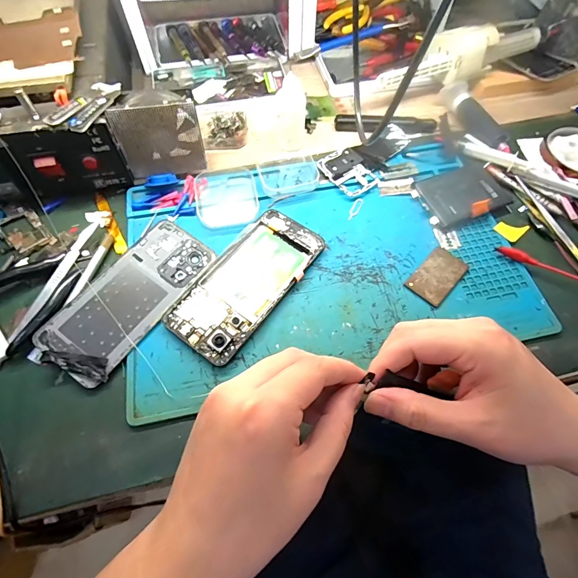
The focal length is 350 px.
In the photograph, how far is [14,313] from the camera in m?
0.313

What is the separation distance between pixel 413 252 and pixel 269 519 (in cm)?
27.5

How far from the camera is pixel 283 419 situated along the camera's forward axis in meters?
0.162

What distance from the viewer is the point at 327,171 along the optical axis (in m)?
0.393

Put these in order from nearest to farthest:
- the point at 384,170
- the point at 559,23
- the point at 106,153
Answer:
1. the point at 106,153
2. the point at 384,170
3. the point at 559,23

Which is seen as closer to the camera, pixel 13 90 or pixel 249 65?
pixel 13 90

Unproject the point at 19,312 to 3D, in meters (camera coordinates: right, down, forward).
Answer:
(-0.241, 0.021, 0.314)

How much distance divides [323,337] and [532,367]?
0.156 m

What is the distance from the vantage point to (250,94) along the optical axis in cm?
46.9

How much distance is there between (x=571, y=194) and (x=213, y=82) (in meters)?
0.459

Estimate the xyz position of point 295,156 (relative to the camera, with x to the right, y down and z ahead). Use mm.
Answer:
(8, -154, 407)

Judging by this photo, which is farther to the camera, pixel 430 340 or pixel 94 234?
pixel 94 234

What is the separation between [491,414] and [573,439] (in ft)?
0.145

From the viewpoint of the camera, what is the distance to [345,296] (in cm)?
32.7

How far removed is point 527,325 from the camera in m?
0.314

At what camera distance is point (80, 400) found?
11.06 inches

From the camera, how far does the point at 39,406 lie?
11.08 inches

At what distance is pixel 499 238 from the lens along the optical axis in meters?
0.358

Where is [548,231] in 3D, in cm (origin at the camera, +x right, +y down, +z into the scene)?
(27.0, -6.0, 36.2)

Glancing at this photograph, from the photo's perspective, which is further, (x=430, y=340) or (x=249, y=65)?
(x=249, y=65)

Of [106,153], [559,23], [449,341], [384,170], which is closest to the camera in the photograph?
[449,341]

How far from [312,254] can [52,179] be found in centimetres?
27.0

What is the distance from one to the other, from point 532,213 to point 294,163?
264 millimetres
